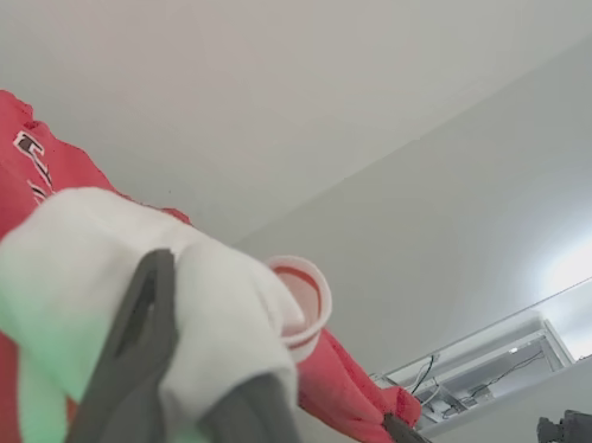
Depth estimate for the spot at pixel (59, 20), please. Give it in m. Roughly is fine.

about 0.45 m

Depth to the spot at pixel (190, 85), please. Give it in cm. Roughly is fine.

about 55 cm

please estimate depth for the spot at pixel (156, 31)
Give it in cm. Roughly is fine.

about 49 cm

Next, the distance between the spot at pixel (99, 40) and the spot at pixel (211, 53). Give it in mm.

about 107 mm

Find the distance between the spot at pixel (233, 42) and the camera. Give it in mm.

about 527 mm

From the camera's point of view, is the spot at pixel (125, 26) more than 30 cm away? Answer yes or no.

yes

